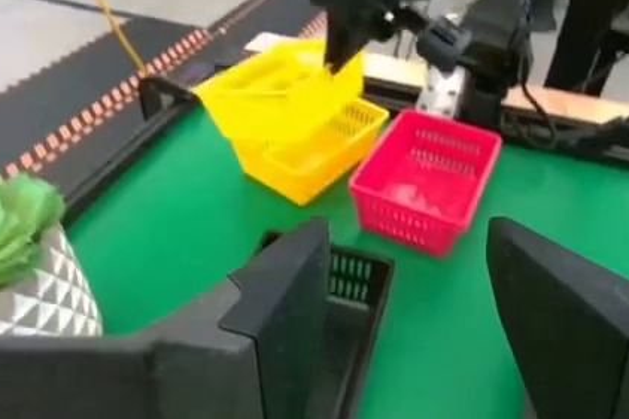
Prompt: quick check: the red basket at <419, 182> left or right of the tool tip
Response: right

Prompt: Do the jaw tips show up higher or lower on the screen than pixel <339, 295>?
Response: higher

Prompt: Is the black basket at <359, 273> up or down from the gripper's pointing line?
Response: down

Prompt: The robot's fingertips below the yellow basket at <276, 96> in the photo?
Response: yes

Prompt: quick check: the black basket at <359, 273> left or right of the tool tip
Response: left

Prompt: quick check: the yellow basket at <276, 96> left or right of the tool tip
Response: left

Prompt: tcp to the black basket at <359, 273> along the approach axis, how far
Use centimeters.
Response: 25 cm

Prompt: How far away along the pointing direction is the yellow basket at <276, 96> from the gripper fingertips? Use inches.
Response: 13 in

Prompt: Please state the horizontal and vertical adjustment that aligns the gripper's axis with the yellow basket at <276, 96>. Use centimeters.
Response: left by 9 cm; down by 4 cm

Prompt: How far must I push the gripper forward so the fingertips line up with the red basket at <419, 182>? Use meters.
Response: 0.41 m

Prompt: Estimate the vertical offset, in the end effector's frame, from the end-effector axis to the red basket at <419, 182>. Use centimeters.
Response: down by 15 cm

